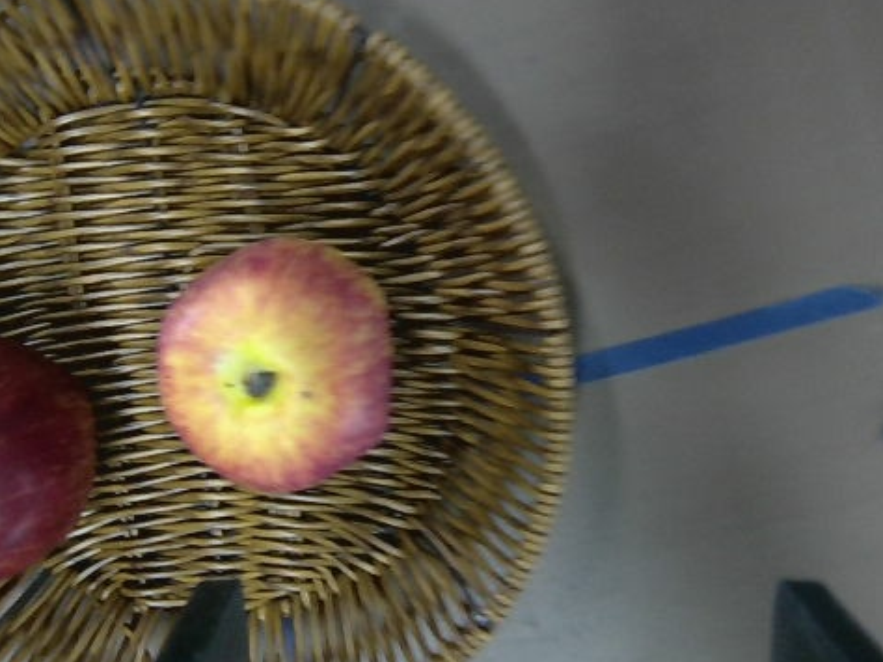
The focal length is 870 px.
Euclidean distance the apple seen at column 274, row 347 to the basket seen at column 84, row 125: 11.4 centimeters
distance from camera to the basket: 29.5 centimeters
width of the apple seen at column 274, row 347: 6.9 centimeters
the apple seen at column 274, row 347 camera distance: 24.8 centimeters
